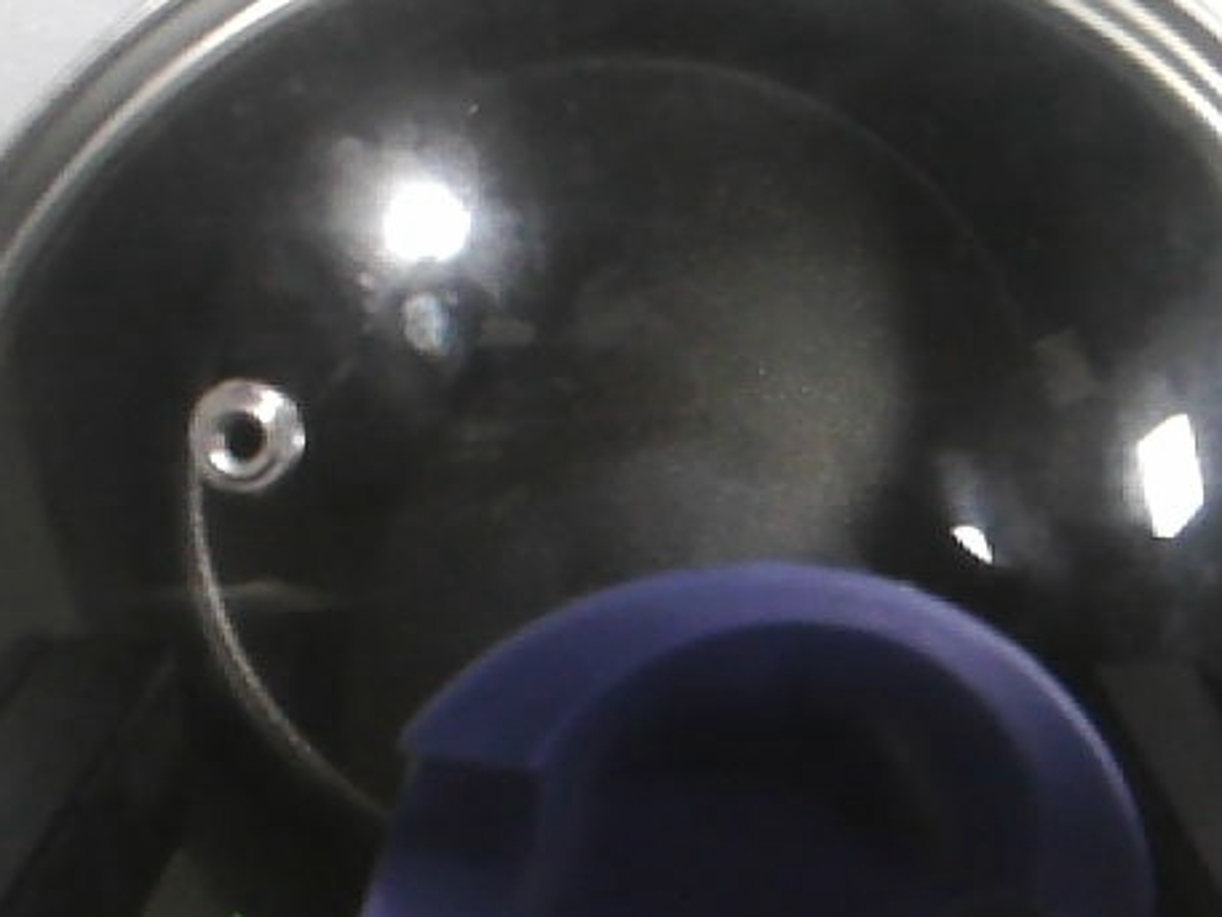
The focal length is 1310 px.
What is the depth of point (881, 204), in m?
0.206
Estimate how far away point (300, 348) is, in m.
0.200
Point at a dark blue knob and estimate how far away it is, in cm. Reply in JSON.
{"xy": [752, 840], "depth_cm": 9.5}
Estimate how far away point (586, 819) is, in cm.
9.2
